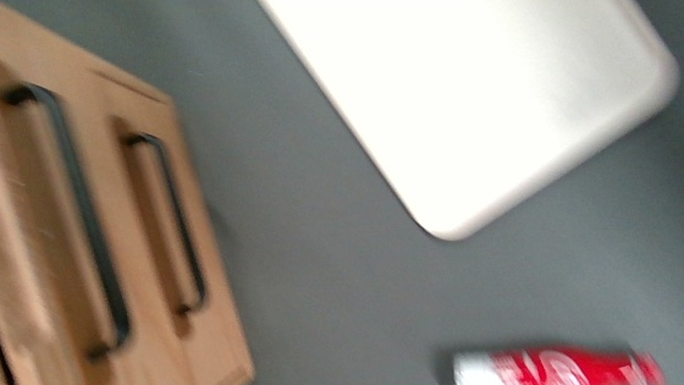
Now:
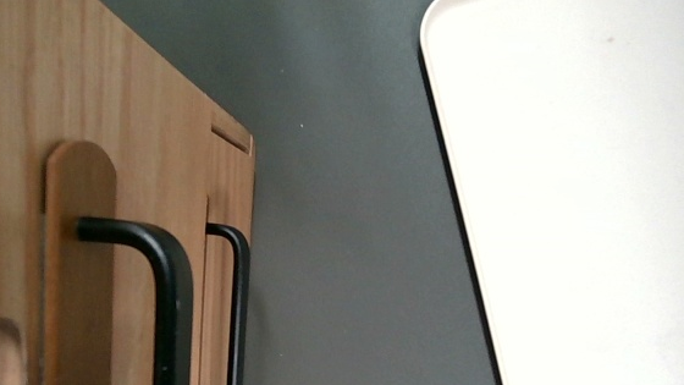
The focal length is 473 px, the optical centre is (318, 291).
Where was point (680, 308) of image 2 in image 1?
[506, 84]
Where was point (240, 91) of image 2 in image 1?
[145, 66]
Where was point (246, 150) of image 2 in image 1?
[160, 102]
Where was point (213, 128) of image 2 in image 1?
[104, 75]
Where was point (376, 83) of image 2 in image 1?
[231, 19]
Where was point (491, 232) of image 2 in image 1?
[348, 88]
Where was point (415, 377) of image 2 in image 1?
[338, 217]
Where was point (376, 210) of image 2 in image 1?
[265, 108]
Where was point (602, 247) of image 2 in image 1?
[431, 63]
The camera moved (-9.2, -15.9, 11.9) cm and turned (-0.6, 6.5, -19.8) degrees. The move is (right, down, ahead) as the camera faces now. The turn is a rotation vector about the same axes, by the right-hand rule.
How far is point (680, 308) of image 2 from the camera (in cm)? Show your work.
In image 1: (506, 84)
Lens distortion: small
With the camera's turn undone = (506, 84) rotated by (0.6, -6.5, 19.8) degrees = (504, 152)
Parallax in x = 504 − 680 = -176 px
Pixels from centre = 504 − 318 = 186 px
Depth = (focal length × move right − pixels from centre × move ahead) / parallax = (473 × (-9.2) − 186 × 11.9) / (-176) = (-4351.6 − 2213.4) / (-176) = -6565 / (-176) = 37.3 cm
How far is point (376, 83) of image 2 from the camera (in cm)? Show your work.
In image 1: (231, 19)
Lens distortion: small
With the camera's turn undone = (231, 19) rotated by (0.6, -6.5, 19.8) degrees = (276, -15)
Parallax in x = 276 − 376 = -100 px
Pixels from centre = 276 − 318 = -42 px
Depth = (focal length × move right − pixels from centre × move ahead) / parallax = (473 × (-9.2) − (-42) × 11.9) / (-100) = (-4351.6 − (-499.8)) / (-100) = -3851.8 / (-100) = 38.5 cm
